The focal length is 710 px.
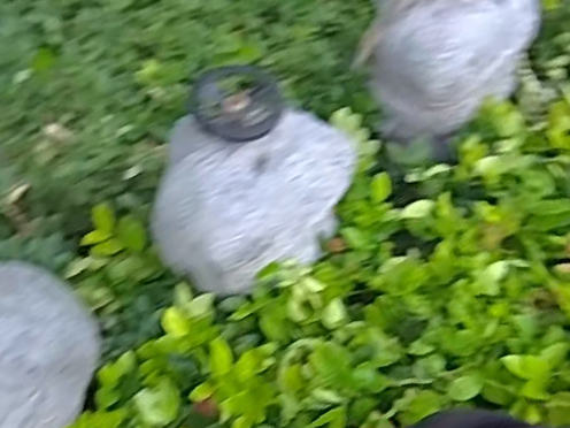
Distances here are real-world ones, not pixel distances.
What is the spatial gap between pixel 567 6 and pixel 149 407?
45.11 inches

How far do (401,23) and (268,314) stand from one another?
549 millimetres

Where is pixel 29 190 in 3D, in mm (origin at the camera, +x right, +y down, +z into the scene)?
(-433, -40, 1199)

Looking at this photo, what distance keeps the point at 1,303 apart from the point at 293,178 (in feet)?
1.37

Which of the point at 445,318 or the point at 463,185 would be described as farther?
the point at 463,185

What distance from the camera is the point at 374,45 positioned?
1.27m

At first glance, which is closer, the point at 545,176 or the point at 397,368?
the point at 397,368

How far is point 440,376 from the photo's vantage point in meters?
0.97

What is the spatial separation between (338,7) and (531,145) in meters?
0.56

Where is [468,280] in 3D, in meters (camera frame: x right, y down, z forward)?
(0.262, 0.094, 1.007)

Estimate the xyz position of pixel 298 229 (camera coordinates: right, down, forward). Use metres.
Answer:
(0.019, 0.023, 1.038)

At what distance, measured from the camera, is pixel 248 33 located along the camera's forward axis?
150.2cm

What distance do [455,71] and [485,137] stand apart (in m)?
0.16

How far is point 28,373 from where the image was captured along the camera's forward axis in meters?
0.79

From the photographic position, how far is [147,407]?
0.95 meters

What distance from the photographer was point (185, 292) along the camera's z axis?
3.442 ft

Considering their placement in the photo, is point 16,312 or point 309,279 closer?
point 16,312

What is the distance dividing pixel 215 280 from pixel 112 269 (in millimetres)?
191

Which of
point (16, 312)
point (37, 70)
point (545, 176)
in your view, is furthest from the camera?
point (37, 70)

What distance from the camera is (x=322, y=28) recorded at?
1557mm

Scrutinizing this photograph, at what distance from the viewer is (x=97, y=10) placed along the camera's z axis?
1541 millimetres

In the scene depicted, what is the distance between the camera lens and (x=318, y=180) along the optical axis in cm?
103.2

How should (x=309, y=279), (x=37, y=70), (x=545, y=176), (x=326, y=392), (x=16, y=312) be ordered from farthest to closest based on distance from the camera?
(x=37, y=70) > (x=545, y=176) > (x=309, y=279) > (x=326, y=392) > (x=16, y=312)
